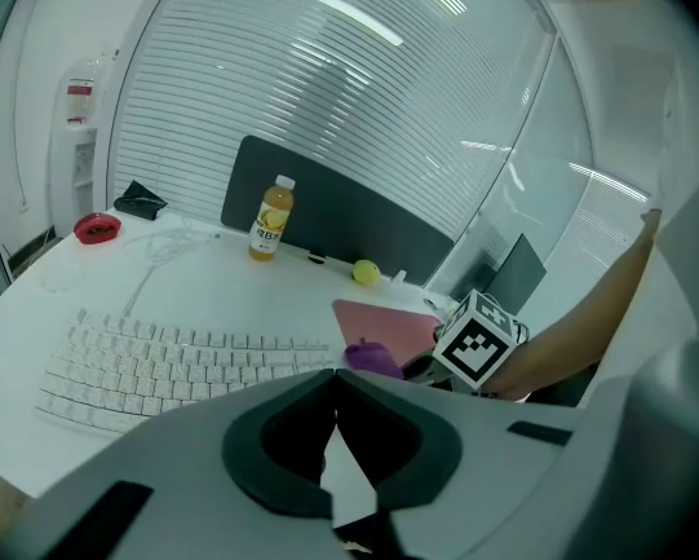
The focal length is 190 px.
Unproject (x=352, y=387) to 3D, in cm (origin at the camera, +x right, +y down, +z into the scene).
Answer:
(0.2, 5.3, 9.1)

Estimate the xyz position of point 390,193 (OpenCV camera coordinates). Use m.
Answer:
(0.133, -0.272, 0.579)

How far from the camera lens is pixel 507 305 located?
38.37 inches

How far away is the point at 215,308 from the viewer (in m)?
0.269

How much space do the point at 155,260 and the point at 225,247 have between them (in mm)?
162

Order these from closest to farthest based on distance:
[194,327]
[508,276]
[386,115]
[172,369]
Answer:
[172,369] < [194,327] < [386,115] < [508,276]

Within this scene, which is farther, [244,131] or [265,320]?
[244,131]

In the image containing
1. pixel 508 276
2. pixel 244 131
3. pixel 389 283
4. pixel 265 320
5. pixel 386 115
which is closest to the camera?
pixel 265 320

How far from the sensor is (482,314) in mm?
179

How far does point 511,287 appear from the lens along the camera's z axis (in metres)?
0.884

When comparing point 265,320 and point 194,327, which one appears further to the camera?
point 265,320

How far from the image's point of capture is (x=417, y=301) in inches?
28.23

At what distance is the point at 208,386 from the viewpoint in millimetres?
159

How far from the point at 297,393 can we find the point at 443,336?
0.580ft

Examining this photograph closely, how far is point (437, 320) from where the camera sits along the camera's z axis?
66.7 centimetres

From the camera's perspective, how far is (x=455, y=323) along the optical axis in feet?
0.635

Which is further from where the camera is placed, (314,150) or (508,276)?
(508,276)

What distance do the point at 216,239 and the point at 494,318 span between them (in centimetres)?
54.3

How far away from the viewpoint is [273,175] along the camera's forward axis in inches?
16.27

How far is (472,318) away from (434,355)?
0.056m

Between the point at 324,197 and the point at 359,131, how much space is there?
205 mm

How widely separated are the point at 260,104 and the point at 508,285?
4.028 ft

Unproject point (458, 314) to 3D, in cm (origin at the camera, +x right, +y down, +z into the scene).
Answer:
(12.8, 4.1, 21.4)
